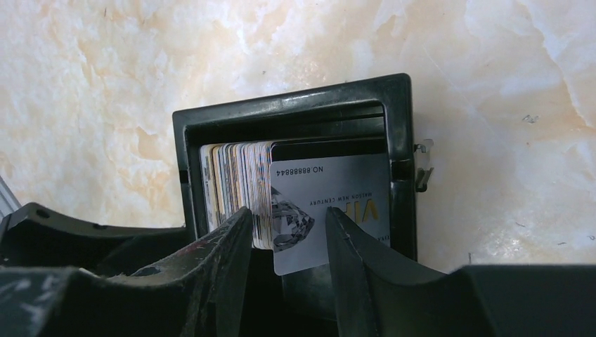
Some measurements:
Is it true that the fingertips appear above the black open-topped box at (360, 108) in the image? No.
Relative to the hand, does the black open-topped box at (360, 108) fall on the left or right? Right.
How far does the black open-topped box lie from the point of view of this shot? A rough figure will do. 0.12 m.
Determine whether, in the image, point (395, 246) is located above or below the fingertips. Below.
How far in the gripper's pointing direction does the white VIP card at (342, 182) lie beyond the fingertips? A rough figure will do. 0.01 m.
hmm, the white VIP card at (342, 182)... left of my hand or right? Right.
